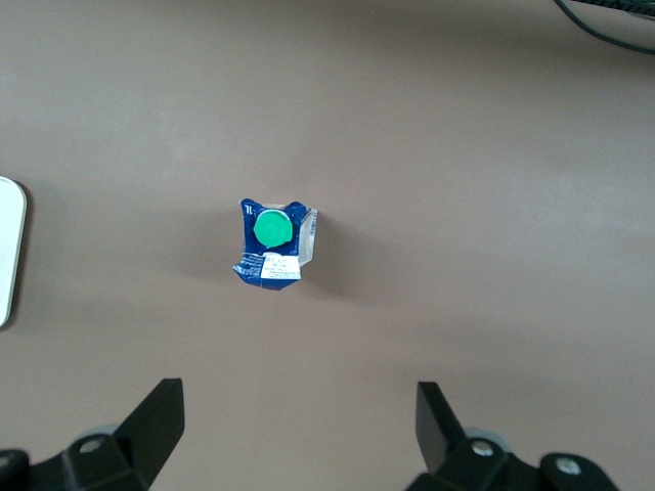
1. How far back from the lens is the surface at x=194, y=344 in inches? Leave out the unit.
22.1
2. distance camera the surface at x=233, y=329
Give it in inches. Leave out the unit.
22.0
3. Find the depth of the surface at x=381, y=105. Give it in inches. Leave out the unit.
21.0
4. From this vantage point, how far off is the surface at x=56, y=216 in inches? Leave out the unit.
21.6
